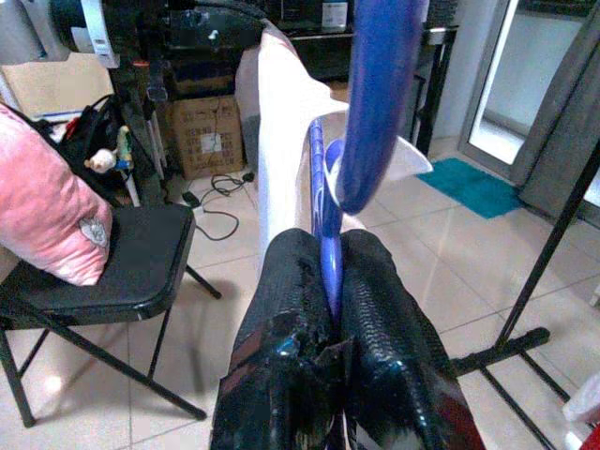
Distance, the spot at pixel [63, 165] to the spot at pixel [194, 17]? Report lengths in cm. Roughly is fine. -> about 68 cm
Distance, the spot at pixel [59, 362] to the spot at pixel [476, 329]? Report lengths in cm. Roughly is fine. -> about 116 cm
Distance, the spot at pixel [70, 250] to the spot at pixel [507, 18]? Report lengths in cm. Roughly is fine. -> about 177 cm
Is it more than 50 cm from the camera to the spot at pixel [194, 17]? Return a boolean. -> false
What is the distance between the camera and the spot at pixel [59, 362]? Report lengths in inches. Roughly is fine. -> about 40 in
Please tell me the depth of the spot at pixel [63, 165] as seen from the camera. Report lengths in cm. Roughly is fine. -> about 77 cm
